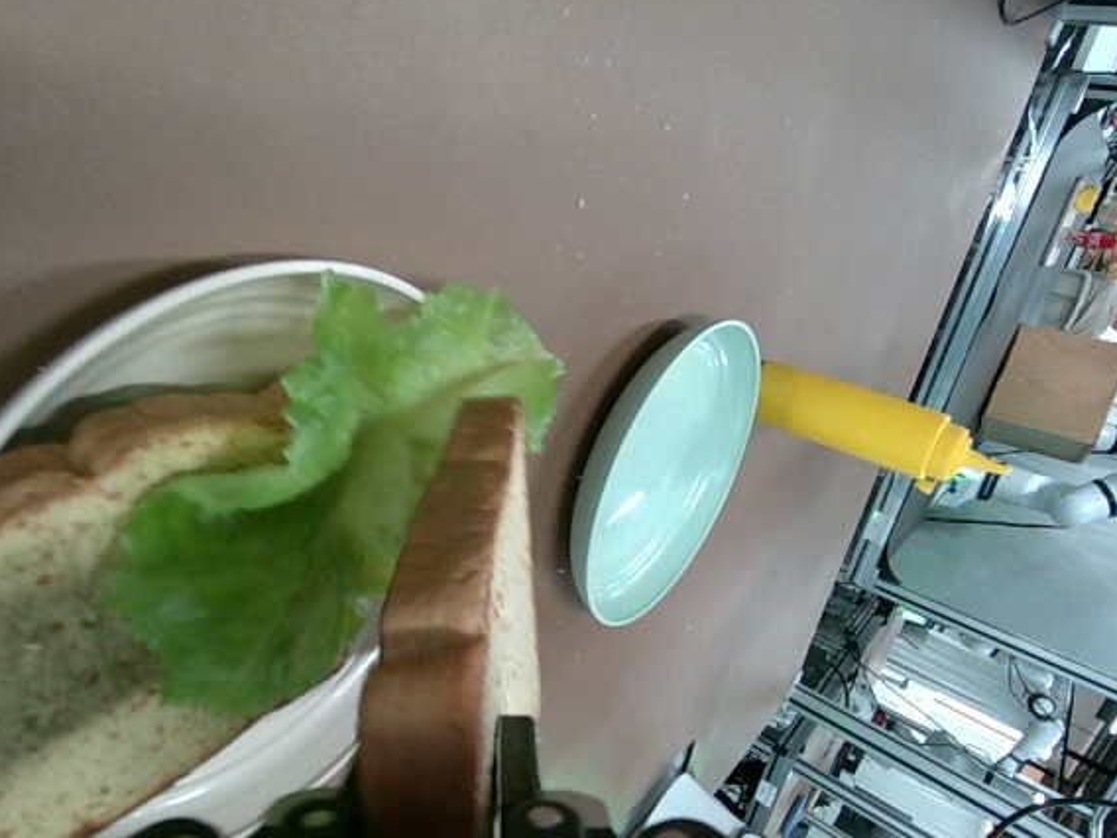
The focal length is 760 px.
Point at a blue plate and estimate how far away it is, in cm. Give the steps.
Position in the image: (671, 445)
Edge pixels: (599, 618), (722, 322)
Span in the image = √((722 − 599)² + (618 − 322)²) = 321 px
Actual span ≈ 19.1 cm
Depth = focal length × actual span ÷ span in the image = 760 × 19.1 ÷ 321 = 45.2 cm
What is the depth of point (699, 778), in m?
1.075
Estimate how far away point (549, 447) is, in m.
0.384
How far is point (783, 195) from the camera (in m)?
0.504
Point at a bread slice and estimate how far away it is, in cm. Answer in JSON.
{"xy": [18, 726], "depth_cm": 16.5}
